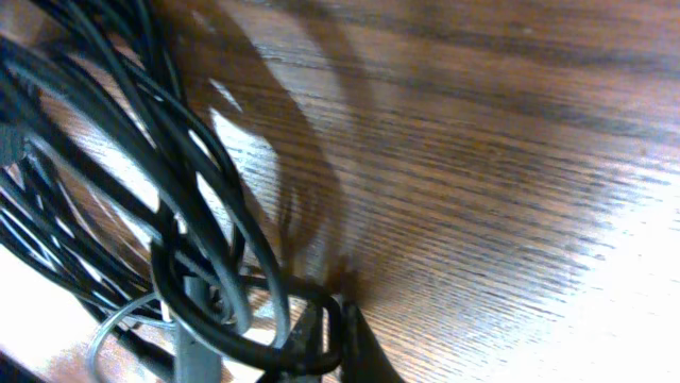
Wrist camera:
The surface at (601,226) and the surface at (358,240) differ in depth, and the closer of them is the surface at (601,226).
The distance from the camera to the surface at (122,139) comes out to 2.9 in.
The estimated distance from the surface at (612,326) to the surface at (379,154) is 2.3 in.
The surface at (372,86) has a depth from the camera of 2.6 in.
